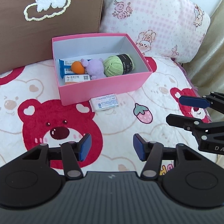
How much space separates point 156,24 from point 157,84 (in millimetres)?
270

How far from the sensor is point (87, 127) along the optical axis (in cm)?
37.1

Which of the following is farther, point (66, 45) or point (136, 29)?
point (136, 29)

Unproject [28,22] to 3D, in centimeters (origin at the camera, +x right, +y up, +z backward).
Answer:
(-26.2, 27.8, -26.2)

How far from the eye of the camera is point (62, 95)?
0.32 metres

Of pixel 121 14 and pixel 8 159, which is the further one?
pixel 121 14

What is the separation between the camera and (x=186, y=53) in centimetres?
61.7

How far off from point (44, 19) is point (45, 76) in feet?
0.65

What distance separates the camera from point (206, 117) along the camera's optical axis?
0.51 m

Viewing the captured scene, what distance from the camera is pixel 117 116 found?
0.41 metres

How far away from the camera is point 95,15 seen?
1.149 feet

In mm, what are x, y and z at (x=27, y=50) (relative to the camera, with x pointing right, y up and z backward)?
(-291, 207, -331)

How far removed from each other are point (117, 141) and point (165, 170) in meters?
0.19

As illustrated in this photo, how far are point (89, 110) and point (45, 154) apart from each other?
0.32 metres

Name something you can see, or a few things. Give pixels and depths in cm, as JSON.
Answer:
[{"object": "open pink cardboard box", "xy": [104, 86], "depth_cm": 36.0}, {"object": "orange ball", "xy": [78, 67], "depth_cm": 38.7}, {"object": "lilac plush toy", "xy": [95, 69], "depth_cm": 39.7}, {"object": "green yarn ball", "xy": [115, 66], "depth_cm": 41.0}]

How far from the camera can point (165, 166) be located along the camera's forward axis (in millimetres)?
365

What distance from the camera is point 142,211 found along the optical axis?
0.125ft

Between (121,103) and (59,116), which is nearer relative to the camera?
(59,116)
